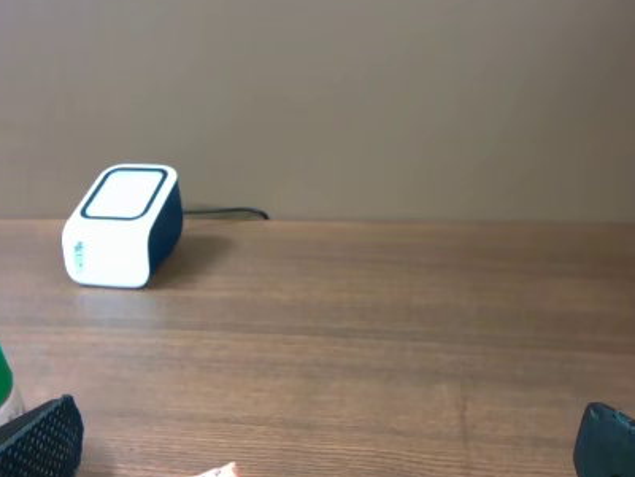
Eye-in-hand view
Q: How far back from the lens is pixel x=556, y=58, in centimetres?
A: 52.5 centimetres
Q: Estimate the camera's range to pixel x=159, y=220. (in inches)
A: 20.1 inches
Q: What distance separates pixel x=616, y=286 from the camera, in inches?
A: 18.8 inches
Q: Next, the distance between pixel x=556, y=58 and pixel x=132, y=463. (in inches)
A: 20.8 inches
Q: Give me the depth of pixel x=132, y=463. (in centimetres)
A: 31.7 centimetres
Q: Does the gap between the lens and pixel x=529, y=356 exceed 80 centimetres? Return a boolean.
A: false
